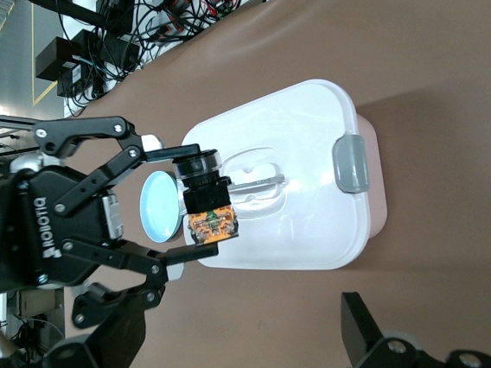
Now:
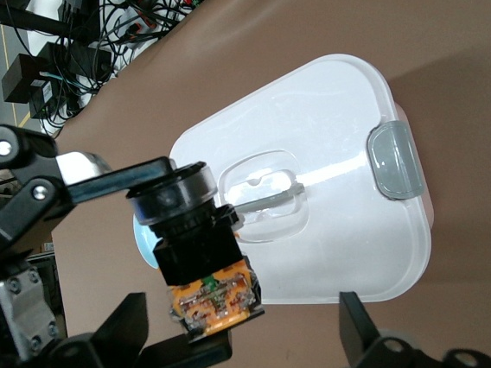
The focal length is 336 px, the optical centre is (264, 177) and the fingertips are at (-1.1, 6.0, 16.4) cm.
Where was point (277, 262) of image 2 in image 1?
[256, 234]
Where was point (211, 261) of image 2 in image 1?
[214, 202]
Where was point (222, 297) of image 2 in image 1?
[217, 223]
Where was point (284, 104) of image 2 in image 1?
[278, 112]
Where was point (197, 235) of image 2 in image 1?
[208, 187]
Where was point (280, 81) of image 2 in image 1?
[276, 94]
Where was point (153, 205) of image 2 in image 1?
[187, 168]
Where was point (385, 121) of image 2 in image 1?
[347, 134]
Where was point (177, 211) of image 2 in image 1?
[198, 173]
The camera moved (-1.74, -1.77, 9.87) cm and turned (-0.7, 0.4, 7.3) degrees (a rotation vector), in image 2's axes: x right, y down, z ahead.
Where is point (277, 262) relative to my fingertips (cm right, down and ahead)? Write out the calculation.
Match in image 1: (256, 234)
Lens distortion: small
Corrected for the turn = (256, 234) rotated by (0.7, -0.4, -7.3) degrees = (261, 231)
Disparity in y = 231 − 262 = -31 px
Pixels from centre = 231 − 177 = 54 px
Depth = (focal length × move down − pixels from centre × move ahead) / disparity = (336 × (-1.77) − 54 × 9.87) / (-31) = (-594.72 − 532.98) / (-31) = -1127.7 / (-31) = 36.4 cm
Right of the camera = (x − centre x) × depth / focal length = (277 − 264) × 36.4 / 336 = 1.4 cm
Down from the camera = (y − centre y) × depth / focal length = (262 − 177) × 36.4 / 336 = 9.2 cm
Offset = (right, down, depth) − fingertips = (1.4, 9.2, 36.4) − (-1.1, 6.0, 16.4) = (2.5, 3.2, 20.0) cm
Between the fingers? no
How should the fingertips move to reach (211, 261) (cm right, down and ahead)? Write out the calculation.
Match in image 1: (214, 202)
Lens distortion: small
Corrected for the turn = (214, 202) rotated by (0.7, -0.4, -7.3) degrees = (215, 204)
Disparity in y = 204 − 261 = -57 px
Pixels from centre = 204 − 177 = 27 px
Depth = (focal length × move down − pixels from centre × move ahead) / disparity = (336 × (-1.77) − 27 × 9.87) / (-57) = (-594.72 − 266.49) / (-57) = -861.21 / (-57) = 15.1 cm
Right of the camera = (x − centre x) × depth / focal length = (211 − 264) × 15.1 / 336 = -2.4 cm
Down from the camera = (y − centre y) × depth / focal length = (261 − 177) × 15.1 / 336 = 3.8 cm
Offset = (right, down, depth) − fingertips = (-2.4, 3.8, 15.1) − (-1.1, 6.0, 16.4) = (-1.3, -2.2, -1.3) cm
Between the fingers? no
